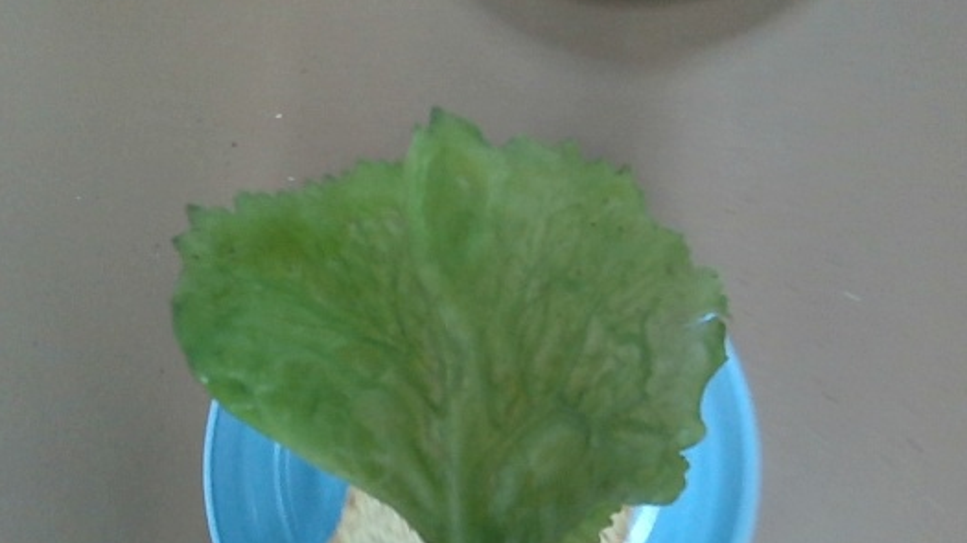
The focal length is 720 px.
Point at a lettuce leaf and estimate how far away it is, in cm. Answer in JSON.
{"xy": [455, 391], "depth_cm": 13.9}
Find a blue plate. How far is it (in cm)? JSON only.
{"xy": [702, 529], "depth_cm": 25.6}
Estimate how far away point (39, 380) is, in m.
0.29
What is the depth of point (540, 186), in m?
0.15
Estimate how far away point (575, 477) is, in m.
0.14
